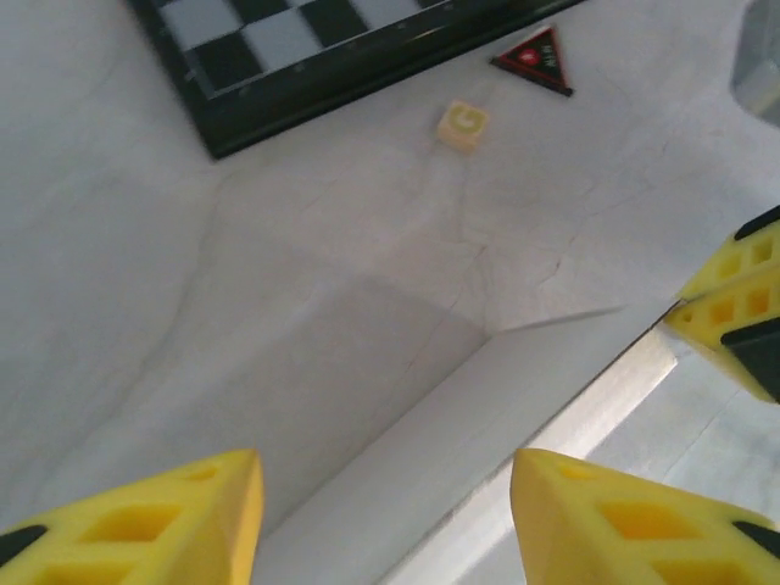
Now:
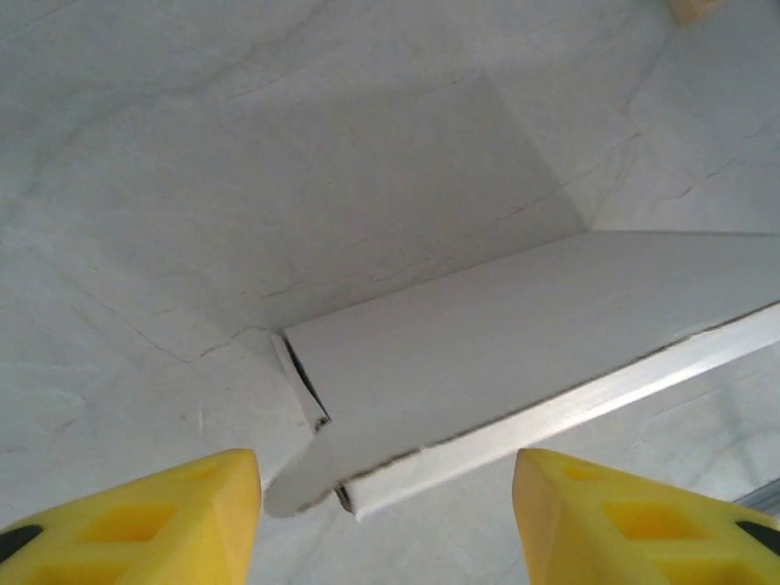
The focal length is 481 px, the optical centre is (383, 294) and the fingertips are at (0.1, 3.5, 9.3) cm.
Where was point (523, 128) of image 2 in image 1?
[379, 301]
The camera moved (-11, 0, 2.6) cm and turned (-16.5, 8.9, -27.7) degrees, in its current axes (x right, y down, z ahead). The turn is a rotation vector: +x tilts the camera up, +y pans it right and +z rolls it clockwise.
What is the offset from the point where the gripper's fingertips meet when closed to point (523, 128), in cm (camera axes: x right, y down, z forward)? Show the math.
Match in image 1: (379, 301)
Lens distortion: small
With the camera's turn undone = (379, 301) rotated by (16.5, -8.9, 27.7) degrees = (336, 142)
Parallax in x = 336 - 523 = -187 px
Pixels from centre = 336 - 383 = -47 px
Depth = (focal length × move right - pixels from centre × move ahead) / parallax = (481 × (-11) - (-47) × 2.6) / (-187) = (-5291 - (-122.2)) / (-187) = -5168.8 / (-187) = 27.6 cm
Right of the camera = (x - centre x) × depth / focal length = (523 - 383) × 27.6 / 481 = 8.0 cm
Down from the camera = (y - centre y) × depth / focal length = (128 - 294) × 27.6 / 481 = -9.5 cm
From the fingertips = (right, down, depth) - fingertips = (8.0, -9.5, 27.6) - (0.1, 3.5, 9.3) = (7.9, -13.0, 18.3) cm
Between the fingers? no
